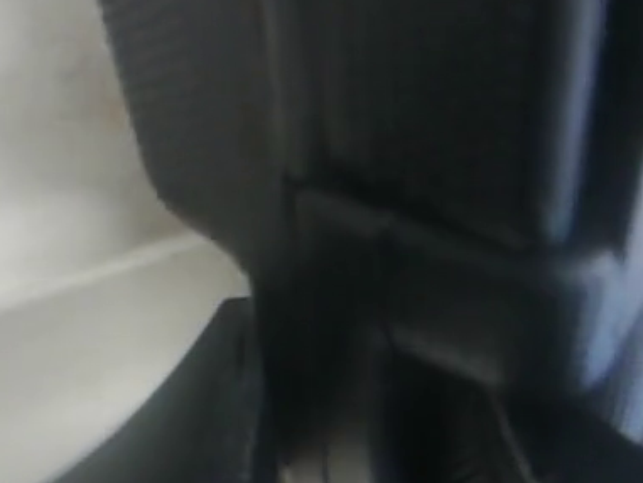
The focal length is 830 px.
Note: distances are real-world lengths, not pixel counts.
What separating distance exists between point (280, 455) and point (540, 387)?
0.043 metres

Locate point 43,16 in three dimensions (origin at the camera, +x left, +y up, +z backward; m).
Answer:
(0.055, 0.044, -0.163)

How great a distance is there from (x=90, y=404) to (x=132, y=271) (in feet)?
0.094

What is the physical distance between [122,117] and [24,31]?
26mm

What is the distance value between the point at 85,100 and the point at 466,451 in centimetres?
11.6

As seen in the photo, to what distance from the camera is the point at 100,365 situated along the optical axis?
18.0 centimetres

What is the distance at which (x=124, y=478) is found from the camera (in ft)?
0.242

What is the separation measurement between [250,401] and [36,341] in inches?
3.48

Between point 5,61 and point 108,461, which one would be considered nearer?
point 108,461

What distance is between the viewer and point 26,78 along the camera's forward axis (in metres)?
0.162

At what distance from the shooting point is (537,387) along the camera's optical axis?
0.256 ft

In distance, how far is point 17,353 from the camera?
167 mm

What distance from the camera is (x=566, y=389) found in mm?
78

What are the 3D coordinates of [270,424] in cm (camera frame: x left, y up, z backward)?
(0.6, -2.3, -10.9)

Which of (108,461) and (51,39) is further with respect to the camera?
(51,39)

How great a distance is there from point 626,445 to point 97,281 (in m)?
0.125

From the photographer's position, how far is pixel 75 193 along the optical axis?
172mm

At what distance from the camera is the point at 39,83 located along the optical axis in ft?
0.537

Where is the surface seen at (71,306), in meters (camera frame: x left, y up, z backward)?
(0.051, -0.013, -0.174)

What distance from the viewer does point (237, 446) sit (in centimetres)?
8.7

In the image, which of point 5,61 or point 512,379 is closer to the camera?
point 512,379
